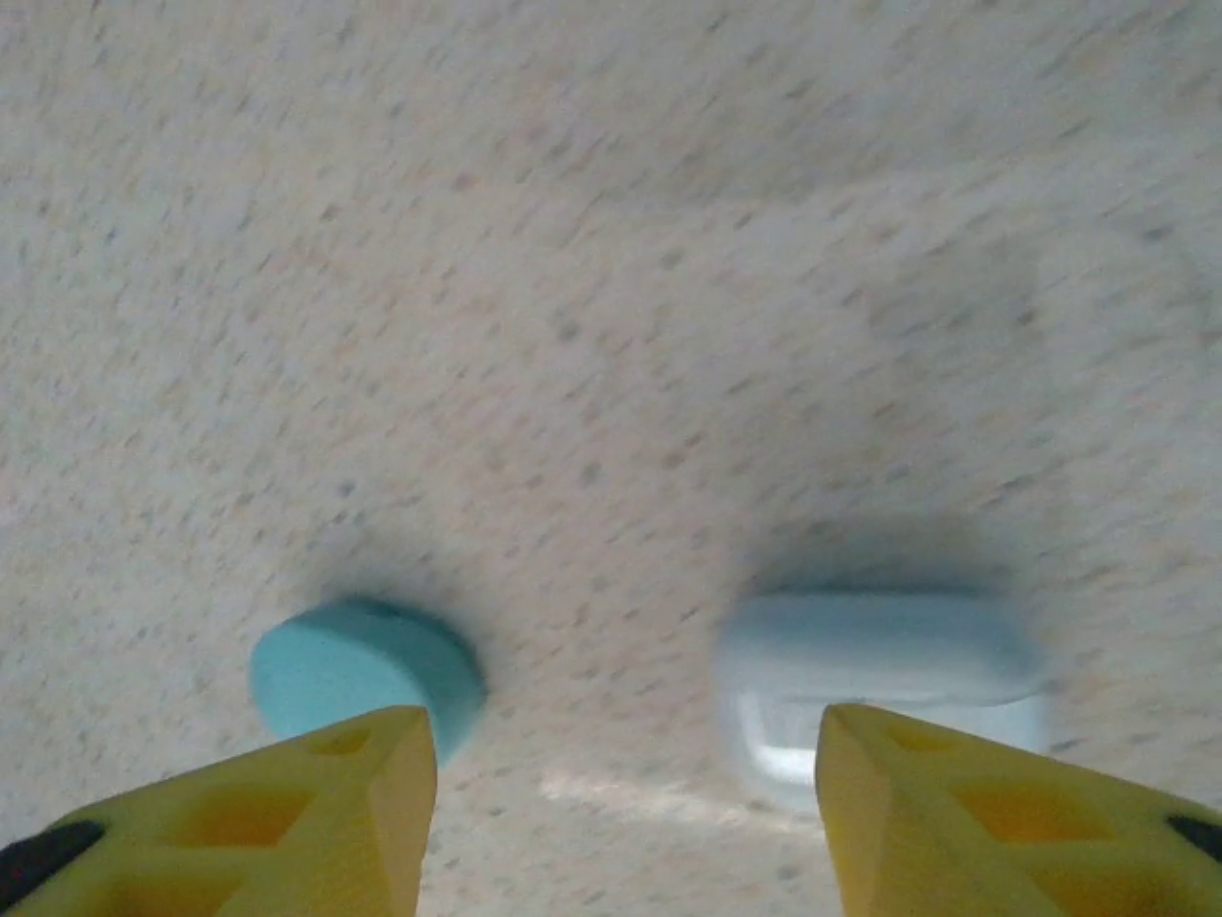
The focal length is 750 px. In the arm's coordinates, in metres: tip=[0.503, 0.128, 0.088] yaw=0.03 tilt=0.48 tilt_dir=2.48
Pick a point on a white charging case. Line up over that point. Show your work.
White charging case: pixel (948, 660)
Spot straight below the gripper: (750, 576)
Error right in the image ≈ 0.039 m
Error up in the image ≈ -0.005 m
Image right, in the arm's axes = (cos(yaw), sin(yaw)) = (cos(0.03), sin(0.03)) = (1.000, 0.030)
Image up, in the arm's axes = (-sin(yaw), cos(yaw)) = (-0.030, 1.000)
Move = error right · image right + error up · image up = 0.039 · (1.000, 0.030) + (-0.005) · (-0.030, 1.000) = (0.039, -0.004) m
Target = tip + move = (0.503, 0.128) + (0.039, -0.004) = (0.542, 0.124) m
Distance to move = √(0.039² + (-0.004)²) = 0.039 m
Lined up before the move (within 0.02 m)? 0.039 ≥ 0.02, so no
